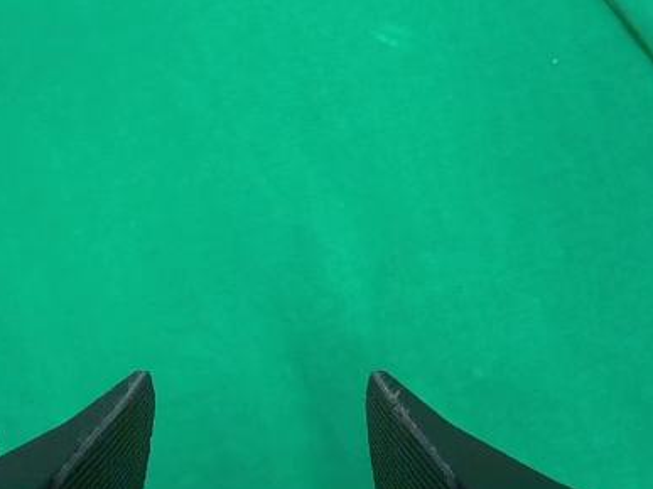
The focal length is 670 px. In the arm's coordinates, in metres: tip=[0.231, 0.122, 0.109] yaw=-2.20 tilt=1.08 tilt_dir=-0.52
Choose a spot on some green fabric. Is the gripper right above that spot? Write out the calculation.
Green fabric: pixel (260, 147)
Spot straight below the gripper: (314, 405)
Error right in the image: about -0.020 m
Error up in the image: about 0.100 m
Image right, in the arm's axes = (cos(yaw), sin(yaw)) = (cos(-2.20), sin(-2.20)) = (-0.589, -0.808)
Image up, in the arm's axes = (-sin(yaw), cos(yaw)) = (0.808, -0.589)
Move = error right * image right + error up * image up = -0.020 * (-0.589, -0.808) + 0.100 * (0.808, -0.589) = (0.093, -0.043) m
Goal = tip + move = (0.231, 0.122) + (0.093, -0.043) = (0.324, 0.079) m
Length of the move = sqrt(0.093^2 + (-0.043)^2) = 0.102 m
Lined up (within 0.02 m)? 0.102 >= 0.02, so no
